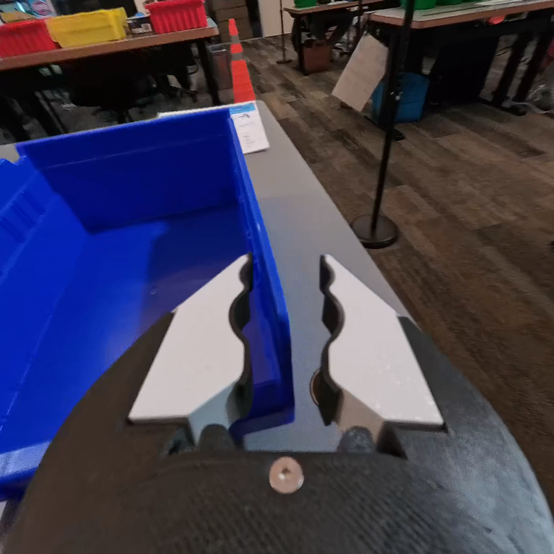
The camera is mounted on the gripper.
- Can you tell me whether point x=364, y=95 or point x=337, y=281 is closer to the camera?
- point x=337, y=281
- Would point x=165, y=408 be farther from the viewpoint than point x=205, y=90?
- no
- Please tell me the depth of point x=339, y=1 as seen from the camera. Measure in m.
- 3.39 metres
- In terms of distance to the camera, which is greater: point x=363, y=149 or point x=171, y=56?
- point x=363, y=149
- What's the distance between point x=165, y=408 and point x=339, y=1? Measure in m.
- 4.76 metres
